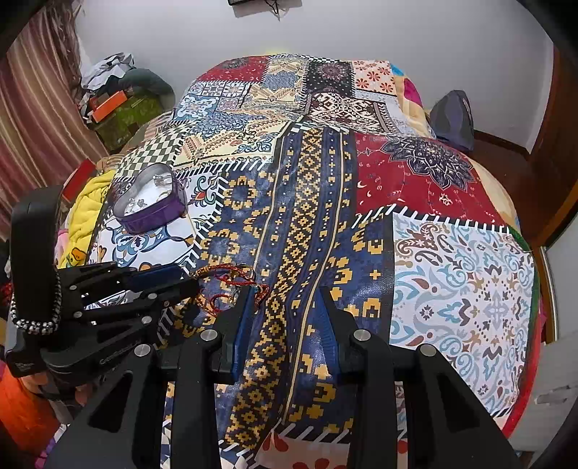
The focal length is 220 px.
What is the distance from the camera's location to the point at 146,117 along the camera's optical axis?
1284 millimetres

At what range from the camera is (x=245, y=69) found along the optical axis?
585 mm

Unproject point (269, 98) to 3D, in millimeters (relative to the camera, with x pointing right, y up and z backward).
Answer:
(-35, 389, -529)

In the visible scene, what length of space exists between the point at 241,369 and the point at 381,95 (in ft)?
2.269

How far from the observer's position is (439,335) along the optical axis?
9.5cm

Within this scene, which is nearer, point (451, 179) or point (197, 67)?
point (451, 179)

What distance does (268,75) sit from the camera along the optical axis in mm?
575

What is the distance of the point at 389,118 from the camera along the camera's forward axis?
1.448 ft

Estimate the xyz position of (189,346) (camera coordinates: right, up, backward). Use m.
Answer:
(-0.033, -0.038, -0.067)

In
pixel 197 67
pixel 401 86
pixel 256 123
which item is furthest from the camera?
pixel 197 67

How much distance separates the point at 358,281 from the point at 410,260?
1.38 inches

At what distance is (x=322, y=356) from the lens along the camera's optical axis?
11.1cm

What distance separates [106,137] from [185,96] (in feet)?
4.417

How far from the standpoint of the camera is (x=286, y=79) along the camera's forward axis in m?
0.552

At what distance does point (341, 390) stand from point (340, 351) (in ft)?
0.169

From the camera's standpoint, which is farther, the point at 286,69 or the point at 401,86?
the point at 286,69

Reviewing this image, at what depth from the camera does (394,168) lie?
0.183m

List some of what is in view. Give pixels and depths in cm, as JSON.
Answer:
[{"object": "patchwork bedspread", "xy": [452, 271], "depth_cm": 10.5}, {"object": "dark bag", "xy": [453, 119], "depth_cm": 86.3}]
